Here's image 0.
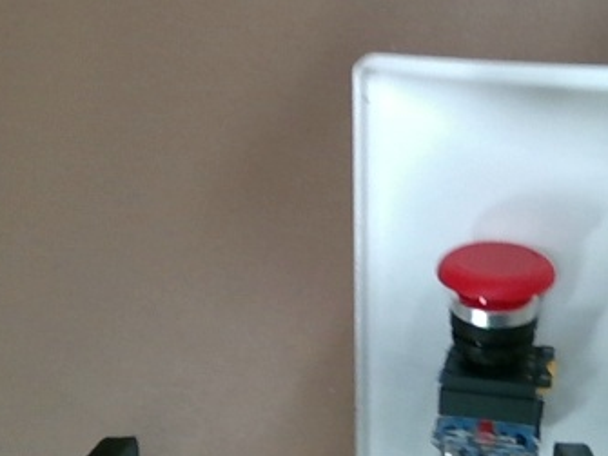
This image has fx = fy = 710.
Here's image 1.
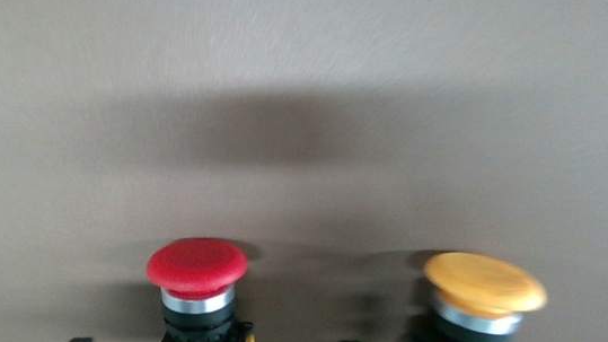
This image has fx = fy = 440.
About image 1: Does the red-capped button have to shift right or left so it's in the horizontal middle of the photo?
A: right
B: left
A: right
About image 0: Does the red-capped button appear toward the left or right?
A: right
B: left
A: right
